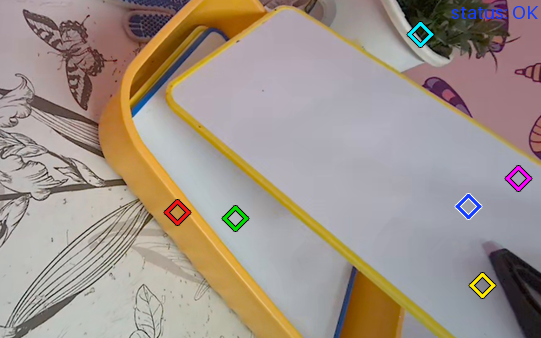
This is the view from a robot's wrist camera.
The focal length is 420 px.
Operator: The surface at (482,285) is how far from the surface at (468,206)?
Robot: 60 mm
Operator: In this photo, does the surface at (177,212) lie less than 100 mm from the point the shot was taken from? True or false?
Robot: false
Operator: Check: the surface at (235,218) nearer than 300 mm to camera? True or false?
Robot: false
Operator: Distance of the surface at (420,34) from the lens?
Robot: 548 mm
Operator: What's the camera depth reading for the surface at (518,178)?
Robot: 420 mm
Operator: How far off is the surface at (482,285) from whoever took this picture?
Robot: 349 mm
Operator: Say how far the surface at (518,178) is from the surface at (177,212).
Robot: 280 mm
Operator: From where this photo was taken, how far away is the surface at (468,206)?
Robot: 385 mm
